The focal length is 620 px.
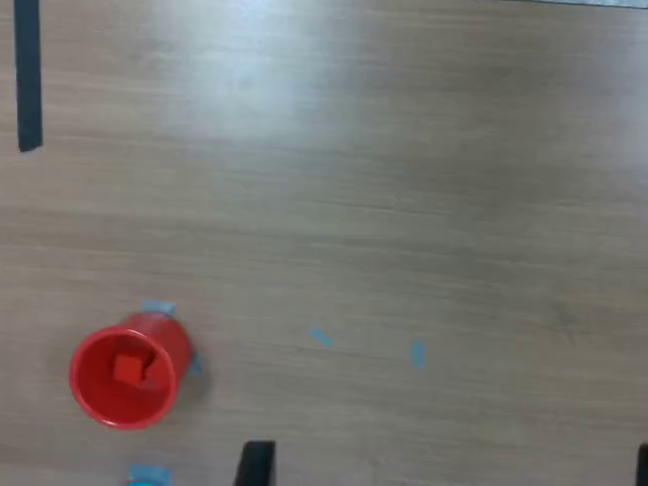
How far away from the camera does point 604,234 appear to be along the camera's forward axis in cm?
55.3

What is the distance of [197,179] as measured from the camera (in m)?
0.572

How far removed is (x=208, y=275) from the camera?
1.935 ft

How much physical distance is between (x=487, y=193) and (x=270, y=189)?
0.196 metres

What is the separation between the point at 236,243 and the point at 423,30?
0.826 ft

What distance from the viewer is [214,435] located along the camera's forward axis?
2.044 ft

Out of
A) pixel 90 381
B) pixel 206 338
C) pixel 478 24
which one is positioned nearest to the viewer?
pixel 478 24

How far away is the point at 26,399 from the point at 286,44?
43.4 centimetres

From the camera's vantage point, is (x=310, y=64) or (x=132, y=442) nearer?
(x=310, y=64)

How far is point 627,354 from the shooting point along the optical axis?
574 millimetres

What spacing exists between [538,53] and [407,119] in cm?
12.0

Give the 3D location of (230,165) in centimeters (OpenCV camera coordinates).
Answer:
(-8.5, -7.3, 56.7)

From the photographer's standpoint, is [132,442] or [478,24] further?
[132,442]

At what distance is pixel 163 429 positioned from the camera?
2.054 ft

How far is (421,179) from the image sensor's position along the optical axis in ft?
1.824

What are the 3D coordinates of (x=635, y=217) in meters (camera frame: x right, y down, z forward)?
(0.274, -0.024, 0.548)

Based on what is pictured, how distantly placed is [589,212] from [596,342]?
122 millimetres

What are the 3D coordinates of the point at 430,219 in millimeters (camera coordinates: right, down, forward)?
(98, -23, 562)

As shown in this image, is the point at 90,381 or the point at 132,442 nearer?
the point at 90,381

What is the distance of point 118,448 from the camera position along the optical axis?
0.634 meters

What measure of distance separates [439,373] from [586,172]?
0.738 ft

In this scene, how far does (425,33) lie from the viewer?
20.90 inches

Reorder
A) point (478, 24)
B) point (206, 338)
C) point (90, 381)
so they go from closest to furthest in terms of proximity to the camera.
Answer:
point (478, 24) < point (90, 381) < point (206, 338)
